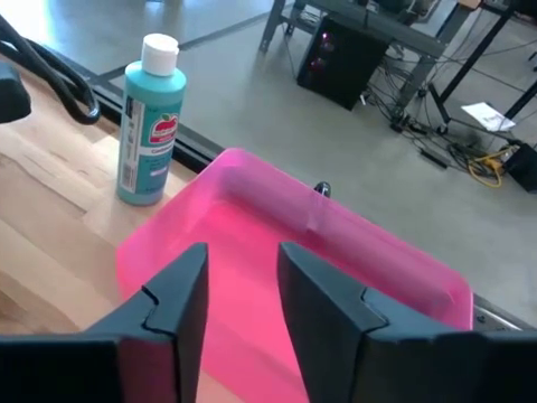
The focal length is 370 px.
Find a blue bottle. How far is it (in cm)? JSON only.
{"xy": [154, 88], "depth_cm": 28.3}
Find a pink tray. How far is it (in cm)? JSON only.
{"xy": [244, 208], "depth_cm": 39.9}
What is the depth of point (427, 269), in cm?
33.0
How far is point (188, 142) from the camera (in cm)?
44.4
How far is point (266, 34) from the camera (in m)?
2.856
